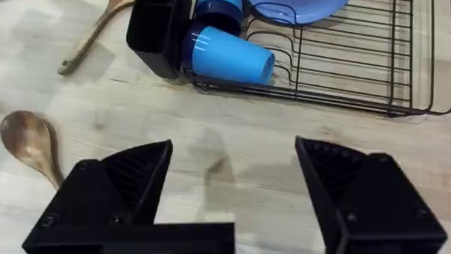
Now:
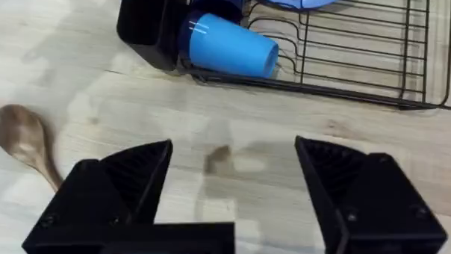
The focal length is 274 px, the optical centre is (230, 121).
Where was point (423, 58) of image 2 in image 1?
[409, 69]
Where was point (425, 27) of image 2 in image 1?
[409, 41]
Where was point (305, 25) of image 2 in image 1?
[299, 38]
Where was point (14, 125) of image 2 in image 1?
[22, 129]
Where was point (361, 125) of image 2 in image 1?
[353, 132]
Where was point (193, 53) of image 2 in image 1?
[196, 63]
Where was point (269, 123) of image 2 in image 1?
[266, 130]
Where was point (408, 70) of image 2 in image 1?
[395, 80]
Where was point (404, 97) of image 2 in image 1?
[392, 104]
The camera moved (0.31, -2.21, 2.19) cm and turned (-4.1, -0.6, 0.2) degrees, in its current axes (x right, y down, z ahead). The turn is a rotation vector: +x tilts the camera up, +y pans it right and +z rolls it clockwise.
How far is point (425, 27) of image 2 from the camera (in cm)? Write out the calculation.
Match in image 1: (409, 41)
Lens distortion: small
Corrected for the turn = (409, 41) rotated by (4.1, 0.6, -0.2) degrees = (417, 18)
Disparity in y = 18 − 27 = -9 px, too small to triangulate
Depth ≈ 45.4 cm
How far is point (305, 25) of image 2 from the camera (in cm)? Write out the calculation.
Match in image 1: (299, 38)
Lens distortion: small
Corrected for the turn = (299, 38) rotated by (4.1, 0.6, -0.2) degrees = (303, 16)
Disparity in y = 16 − 25 = -9 px, too small to triangulate
Depth ≈ 45.4 cm
